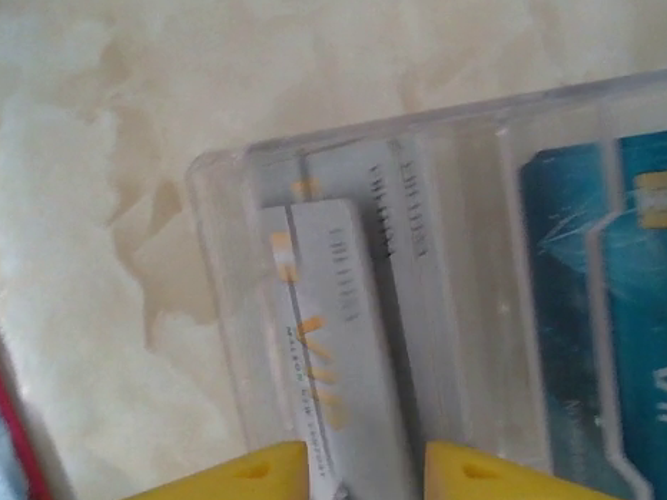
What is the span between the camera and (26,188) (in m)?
0.15

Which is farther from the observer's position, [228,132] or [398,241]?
[228,132]

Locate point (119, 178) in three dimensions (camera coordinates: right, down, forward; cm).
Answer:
(-5.5, -1.8, 14.7)

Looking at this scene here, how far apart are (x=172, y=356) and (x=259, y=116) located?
2.67 inches

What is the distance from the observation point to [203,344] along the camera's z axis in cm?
15.4

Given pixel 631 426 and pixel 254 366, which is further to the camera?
pixel 254 366

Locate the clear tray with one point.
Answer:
(225,267)

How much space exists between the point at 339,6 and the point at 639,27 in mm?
82

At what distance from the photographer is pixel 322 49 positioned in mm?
146

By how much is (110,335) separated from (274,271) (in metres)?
0.06

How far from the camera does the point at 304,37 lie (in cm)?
14.5

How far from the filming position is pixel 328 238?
0.372 feet

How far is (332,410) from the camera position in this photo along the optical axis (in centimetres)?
12.2

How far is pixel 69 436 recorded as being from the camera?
15.5cm

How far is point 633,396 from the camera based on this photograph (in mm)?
109

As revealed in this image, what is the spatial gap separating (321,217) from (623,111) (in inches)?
3.78

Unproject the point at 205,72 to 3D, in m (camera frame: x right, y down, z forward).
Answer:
(-0.032, -0.045, 0.145)
